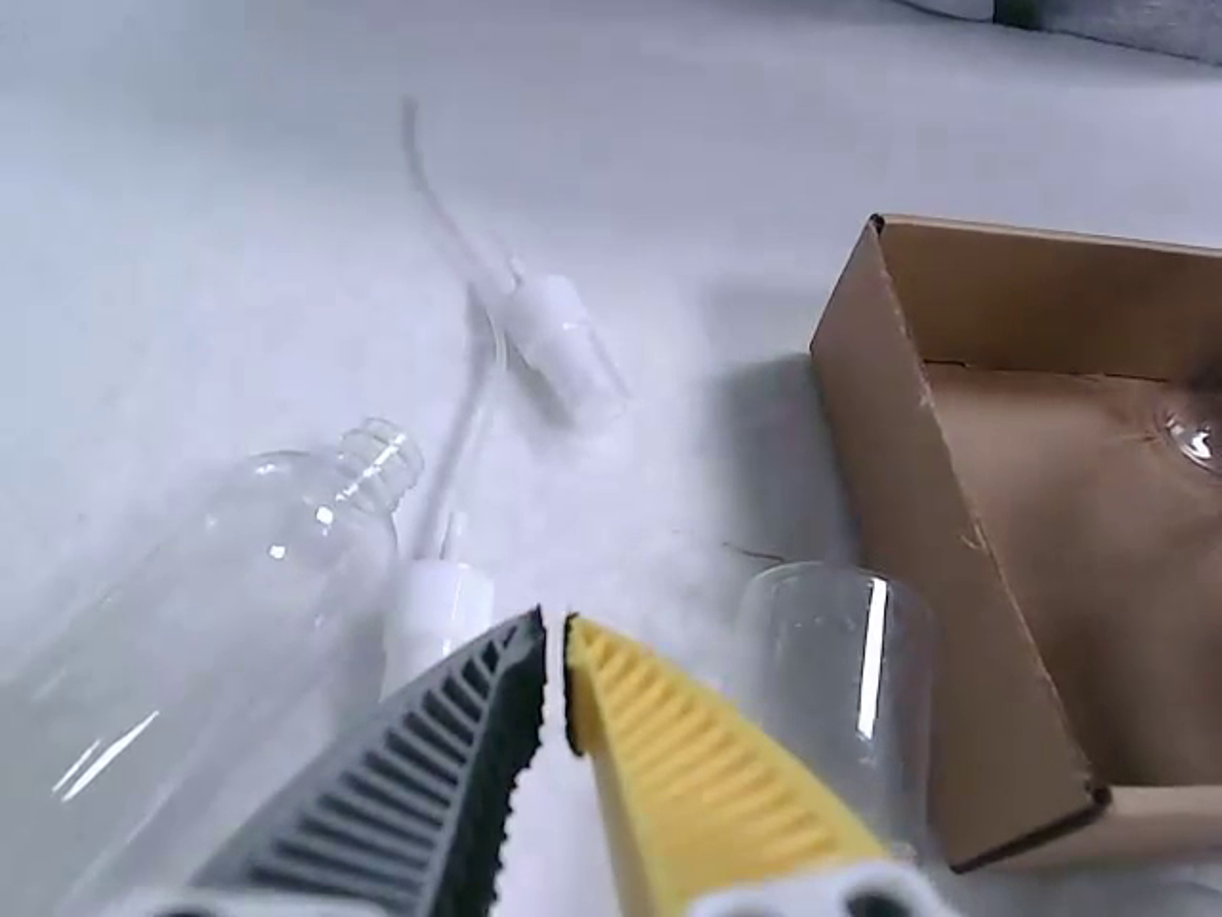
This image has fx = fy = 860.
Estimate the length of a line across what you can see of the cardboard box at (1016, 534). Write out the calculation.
Actual size ≈ 15.6 cm
Endpoints: (1016, 230), (1016, 860)
Apparent size = 860 - 230 = 630 px
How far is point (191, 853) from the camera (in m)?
0.168
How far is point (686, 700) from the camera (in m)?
0.110
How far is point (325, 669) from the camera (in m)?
0.192
